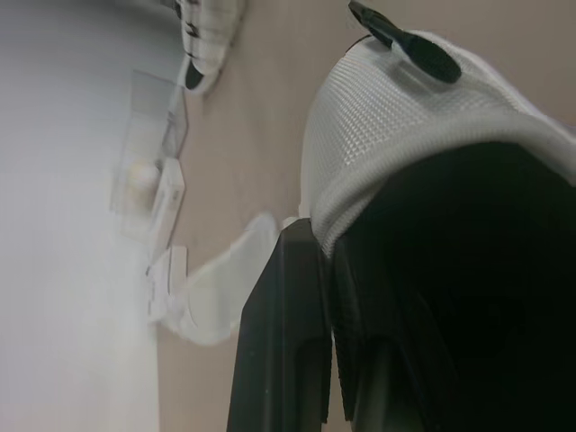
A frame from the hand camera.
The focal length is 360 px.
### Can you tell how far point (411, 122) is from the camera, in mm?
Approximately 78 millimeters.

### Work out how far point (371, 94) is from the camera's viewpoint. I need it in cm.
Approximately 9.6 centimeters.

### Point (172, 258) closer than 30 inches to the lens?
Yes.

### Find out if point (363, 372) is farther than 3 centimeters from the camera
Yes.

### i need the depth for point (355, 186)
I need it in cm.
Approximately 7.4 centimeters.

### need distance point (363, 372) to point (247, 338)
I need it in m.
Approximately 0.021 meters.

